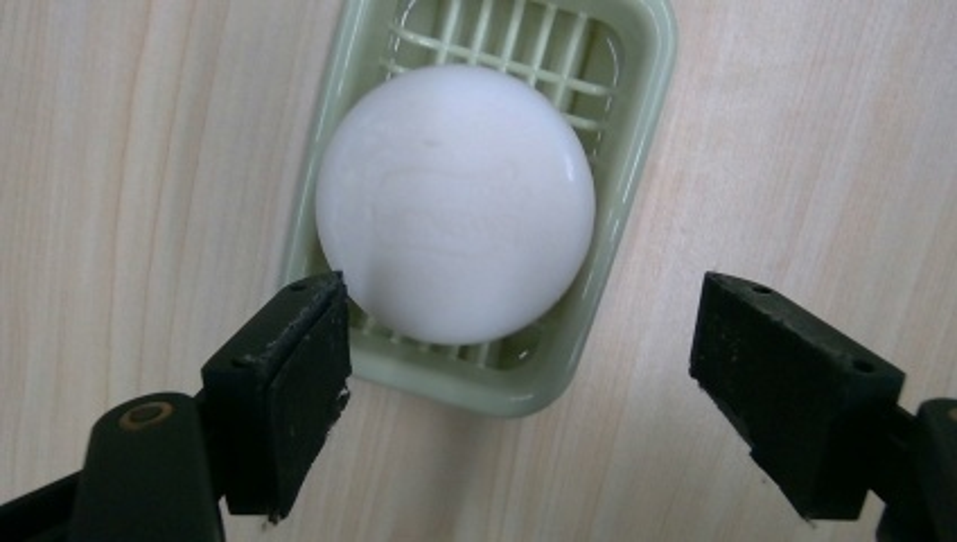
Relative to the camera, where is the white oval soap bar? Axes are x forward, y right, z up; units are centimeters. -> [10.7, -0.5, 1.8]
